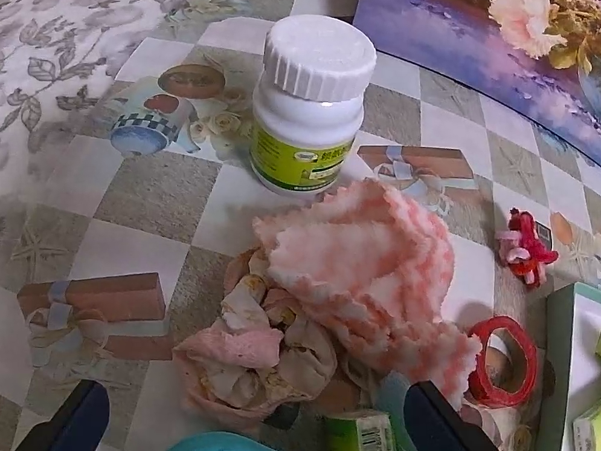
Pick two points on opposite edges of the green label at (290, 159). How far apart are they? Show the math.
Real size ~ 5.2 cm
Edges: (250, 152), (339, 168)
Size in pixels = sqrt((339 - 250)**2 + (168 - 152)**2) = 90 px
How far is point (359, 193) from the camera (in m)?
0.21
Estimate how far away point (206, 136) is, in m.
0.24
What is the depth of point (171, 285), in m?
0.20
